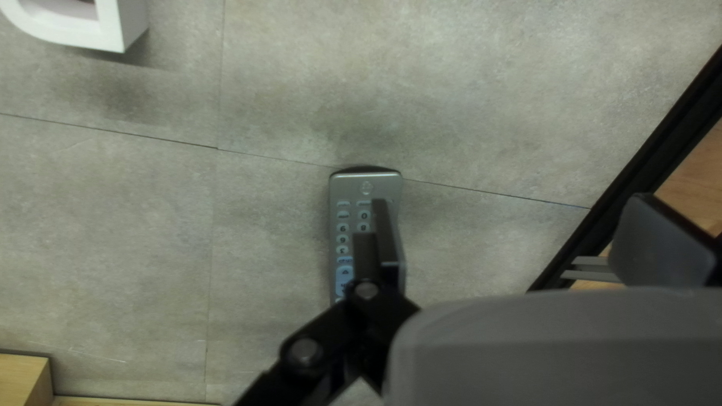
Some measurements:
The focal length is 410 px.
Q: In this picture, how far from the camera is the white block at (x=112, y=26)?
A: It's about 17.5 cm away.
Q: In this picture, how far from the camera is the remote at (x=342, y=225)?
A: It's about 28.8 cm away.
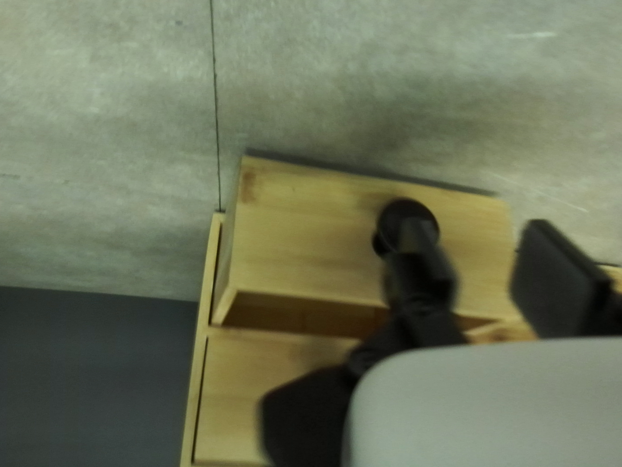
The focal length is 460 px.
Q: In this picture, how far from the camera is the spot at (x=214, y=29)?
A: It's about 16.3 cm away.
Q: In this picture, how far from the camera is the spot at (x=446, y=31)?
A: It's about 16.3 cm away.
